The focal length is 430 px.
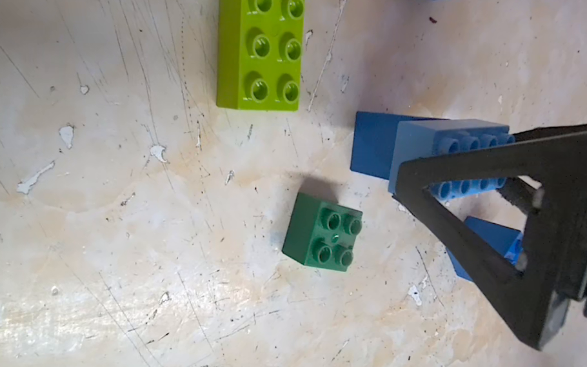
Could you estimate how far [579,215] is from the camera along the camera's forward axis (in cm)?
13.4

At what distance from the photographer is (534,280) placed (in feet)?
0.480

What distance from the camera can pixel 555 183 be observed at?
14.0 centimetres

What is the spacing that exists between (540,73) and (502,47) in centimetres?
6.1

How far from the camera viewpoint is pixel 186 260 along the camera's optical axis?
0.194m

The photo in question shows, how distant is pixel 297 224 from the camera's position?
0.223 metres

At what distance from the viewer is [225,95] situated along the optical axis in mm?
183

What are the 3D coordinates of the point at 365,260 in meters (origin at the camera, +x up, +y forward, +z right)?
(-0.045, 0.272, 0.043)

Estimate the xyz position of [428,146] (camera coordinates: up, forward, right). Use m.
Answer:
(0.015, 0.197, 0.058)

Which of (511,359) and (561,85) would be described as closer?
(561,85)

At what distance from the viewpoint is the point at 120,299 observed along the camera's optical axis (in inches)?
6.99

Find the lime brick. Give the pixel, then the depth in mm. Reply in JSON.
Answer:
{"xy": [260, 24], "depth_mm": 175}

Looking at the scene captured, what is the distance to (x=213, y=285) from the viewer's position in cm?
20.6

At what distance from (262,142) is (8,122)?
10.7 cm

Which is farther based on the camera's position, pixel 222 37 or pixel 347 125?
pixel 347 125

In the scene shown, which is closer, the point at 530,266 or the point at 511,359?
the point at 530,266

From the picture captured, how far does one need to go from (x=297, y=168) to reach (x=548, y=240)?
4.56 inches

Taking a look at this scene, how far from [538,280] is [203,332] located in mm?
142
